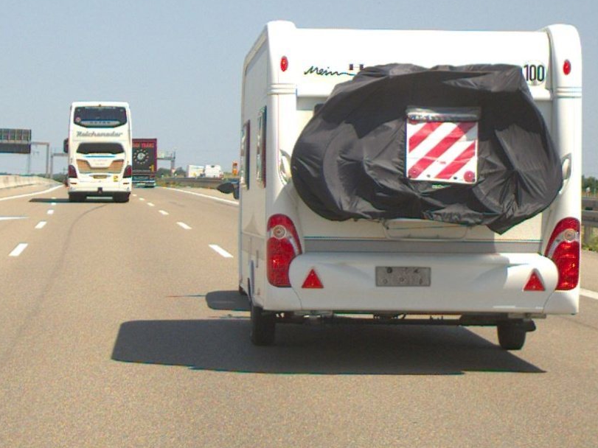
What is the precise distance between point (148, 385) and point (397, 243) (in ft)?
6.31

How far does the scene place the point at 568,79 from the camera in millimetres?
16472

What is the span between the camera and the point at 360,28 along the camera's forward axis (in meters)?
17.0

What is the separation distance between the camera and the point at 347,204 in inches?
650

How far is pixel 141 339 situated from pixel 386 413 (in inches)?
238

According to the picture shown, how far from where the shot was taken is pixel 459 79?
54.0 feet

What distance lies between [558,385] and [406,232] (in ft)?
5.09

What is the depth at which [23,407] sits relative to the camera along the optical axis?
1546cm

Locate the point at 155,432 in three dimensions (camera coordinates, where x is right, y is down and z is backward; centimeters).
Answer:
(-80, 116, -1409)

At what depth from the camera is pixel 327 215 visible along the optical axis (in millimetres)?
16835

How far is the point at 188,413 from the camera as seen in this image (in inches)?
596

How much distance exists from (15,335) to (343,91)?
19.0 ft

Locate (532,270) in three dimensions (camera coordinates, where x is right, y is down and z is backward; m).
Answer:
(1.55, 0.30, -17.00)

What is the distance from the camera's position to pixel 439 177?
646 inches

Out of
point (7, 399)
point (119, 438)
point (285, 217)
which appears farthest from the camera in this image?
point (285, 217)

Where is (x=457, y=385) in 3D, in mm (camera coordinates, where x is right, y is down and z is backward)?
(1074, 1086, -17295)

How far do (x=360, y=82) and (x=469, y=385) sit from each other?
220cm

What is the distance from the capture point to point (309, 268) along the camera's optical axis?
16723mm

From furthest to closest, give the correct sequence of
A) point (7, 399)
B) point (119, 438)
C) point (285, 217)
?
1. point (285, 217)
2. point (7, 399)
3. point (119, 438)

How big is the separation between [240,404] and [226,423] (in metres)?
1.18

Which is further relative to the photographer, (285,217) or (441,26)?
(285,217)

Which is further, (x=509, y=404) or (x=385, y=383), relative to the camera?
(x=385, y=383)

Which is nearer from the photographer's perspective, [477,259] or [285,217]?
[477,259]
